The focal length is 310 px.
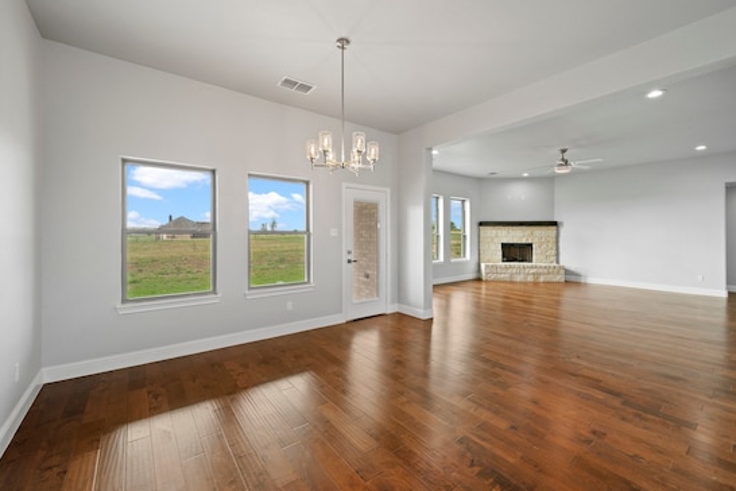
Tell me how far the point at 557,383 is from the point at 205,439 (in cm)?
290

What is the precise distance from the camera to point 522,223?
31.1 feet

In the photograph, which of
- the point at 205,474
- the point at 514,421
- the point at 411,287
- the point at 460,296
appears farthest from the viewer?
the point at 460,296

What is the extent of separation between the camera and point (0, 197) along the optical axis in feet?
6.40

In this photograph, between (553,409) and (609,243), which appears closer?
(553,409)

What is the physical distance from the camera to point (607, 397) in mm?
2658

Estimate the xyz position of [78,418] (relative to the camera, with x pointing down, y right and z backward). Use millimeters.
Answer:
(1273, -2136, -2305)

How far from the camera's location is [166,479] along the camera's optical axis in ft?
5.70

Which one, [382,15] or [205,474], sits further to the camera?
[382,15]

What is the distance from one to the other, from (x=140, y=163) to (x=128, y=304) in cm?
149

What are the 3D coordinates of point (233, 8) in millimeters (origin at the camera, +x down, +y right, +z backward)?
(-1862, -1058, -2405)

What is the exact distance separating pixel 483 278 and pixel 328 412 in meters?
7.99

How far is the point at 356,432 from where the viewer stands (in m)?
2.17

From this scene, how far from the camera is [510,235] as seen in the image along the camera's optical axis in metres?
9.60

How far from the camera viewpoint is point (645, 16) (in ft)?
8.20

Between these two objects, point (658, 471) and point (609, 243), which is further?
point (609, 243)

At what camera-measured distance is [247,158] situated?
390cm

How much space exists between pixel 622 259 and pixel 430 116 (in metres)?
7.03

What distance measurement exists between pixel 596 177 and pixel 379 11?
863 cm

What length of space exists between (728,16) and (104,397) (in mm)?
5850

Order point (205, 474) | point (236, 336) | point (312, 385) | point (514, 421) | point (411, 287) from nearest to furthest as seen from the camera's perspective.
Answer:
point (205, 474) < point (514, 421) < point (312, 385) < point (236, 336) < point (411, 287)

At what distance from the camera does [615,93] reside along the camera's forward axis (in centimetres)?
303

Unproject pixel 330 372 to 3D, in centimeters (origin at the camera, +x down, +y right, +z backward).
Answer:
(124, -37, -309)
